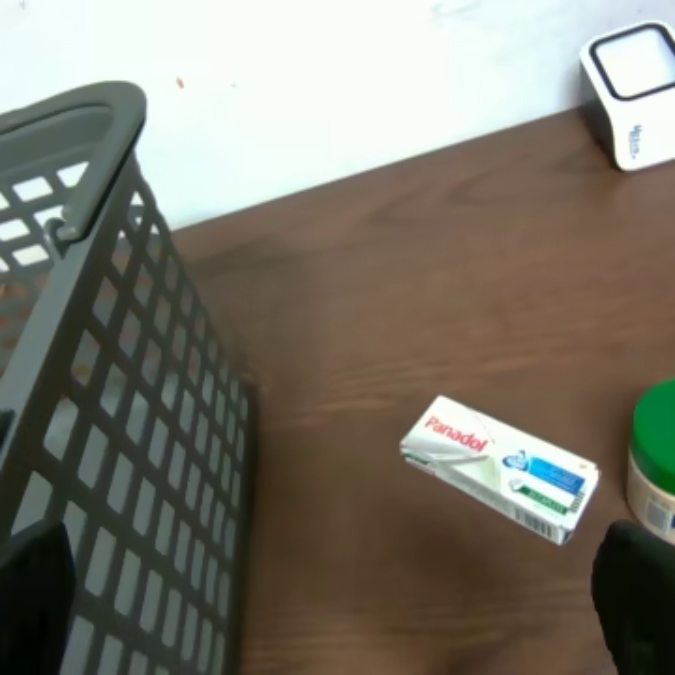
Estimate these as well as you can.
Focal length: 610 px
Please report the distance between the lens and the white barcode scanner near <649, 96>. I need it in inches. 21.2 in
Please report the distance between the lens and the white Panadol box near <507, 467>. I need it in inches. 15.3 in
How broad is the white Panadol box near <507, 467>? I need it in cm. 5.1 cm
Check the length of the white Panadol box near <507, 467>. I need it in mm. 121 mm
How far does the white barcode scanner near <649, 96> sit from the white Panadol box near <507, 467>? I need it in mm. 376 mm
